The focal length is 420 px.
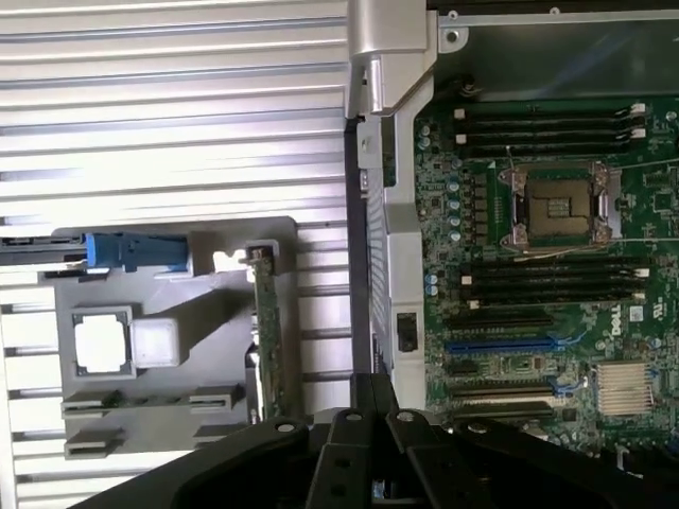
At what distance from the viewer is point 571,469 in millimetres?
85

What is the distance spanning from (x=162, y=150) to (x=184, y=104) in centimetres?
4.5

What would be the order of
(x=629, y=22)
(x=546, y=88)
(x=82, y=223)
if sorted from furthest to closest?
(x=82, y=223) > (x=546, y=88) > (x=629, y=22)

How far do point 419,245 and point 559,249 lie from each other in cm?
20.9

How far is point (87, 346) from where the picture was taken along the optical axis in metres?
0.359

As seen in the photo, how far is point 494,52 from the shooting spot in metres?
0.248

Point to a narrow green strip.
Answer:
(266,334)

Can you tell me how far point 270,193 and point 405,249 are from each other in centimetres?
20.4

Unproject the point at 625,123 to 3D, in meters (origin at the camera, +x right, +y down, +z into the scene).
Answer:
(0.236, -0.112, 0.339)

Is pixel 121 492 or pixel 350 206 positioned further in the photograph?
pixel 350 206

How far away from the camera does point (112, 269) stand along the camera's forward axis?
37.0 centimetres

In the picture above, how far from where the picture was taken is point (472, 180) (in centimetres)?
35.1

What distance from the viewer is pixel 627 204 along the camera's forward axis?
0.353 m

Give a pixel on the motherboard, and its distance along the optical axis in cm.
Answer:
[594, 309], 35.7 cm

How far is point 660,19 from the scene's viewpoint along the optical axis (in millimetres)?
209

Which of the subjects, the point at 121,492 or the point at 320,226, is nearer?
the point at 121,492

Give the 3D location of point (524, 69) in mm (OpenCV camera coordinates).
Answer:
(130, -133, 289)

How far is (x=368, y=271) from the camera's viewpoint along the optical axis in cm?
35.1

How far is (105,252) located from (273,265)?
0.440 feet
